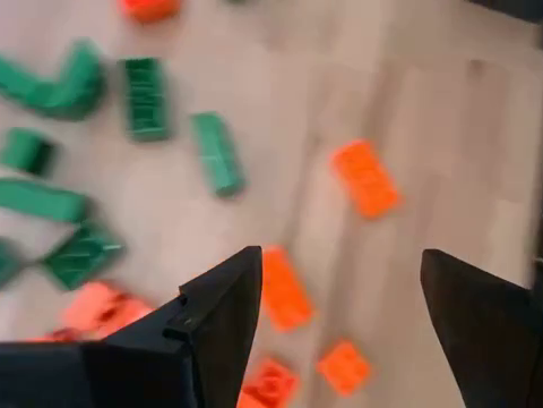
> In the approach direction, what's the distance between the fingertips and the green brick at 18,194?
~154 millimeters.
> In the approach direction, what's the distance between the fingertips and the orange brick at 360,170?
~215 millimeters.
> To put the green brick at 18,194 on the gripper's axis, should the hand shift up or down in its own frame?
Down.
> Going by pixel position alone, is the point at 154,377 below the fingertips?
Yes.
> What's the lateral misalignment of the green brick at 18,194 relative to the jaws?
222 millimeters left.
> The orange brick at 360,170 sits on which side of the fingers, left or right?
Right.
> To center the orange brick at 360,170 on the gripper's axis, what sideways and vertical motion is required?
33 millimeters right, 23 millimeters down.
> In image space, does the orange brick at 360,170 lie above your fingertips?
Yes.
